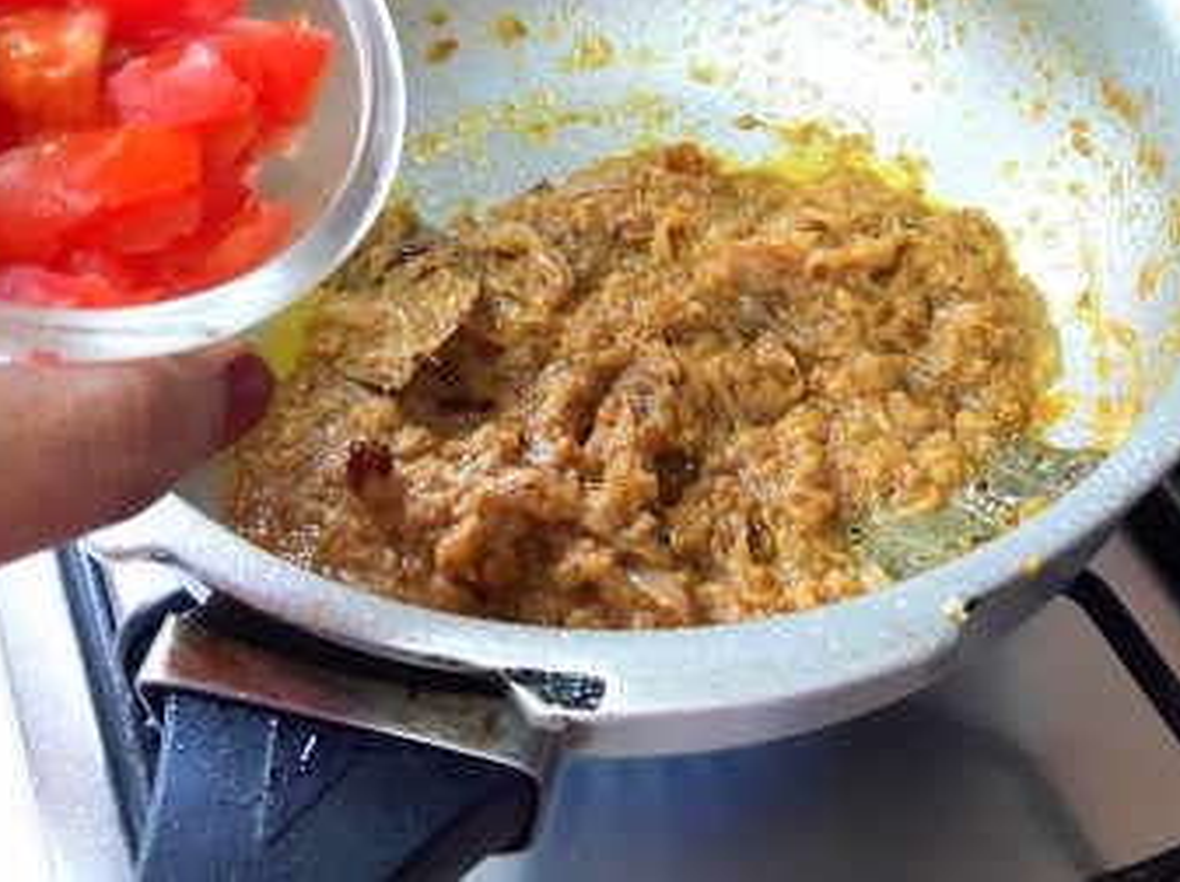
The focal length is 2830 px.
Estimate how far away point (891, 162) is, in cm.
59.4
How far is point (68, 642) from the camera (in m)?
0.499
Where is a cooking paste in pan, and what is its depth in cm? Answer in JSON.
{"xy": [642, 393], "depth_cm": 52.3}
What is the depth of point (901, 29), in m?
0.598
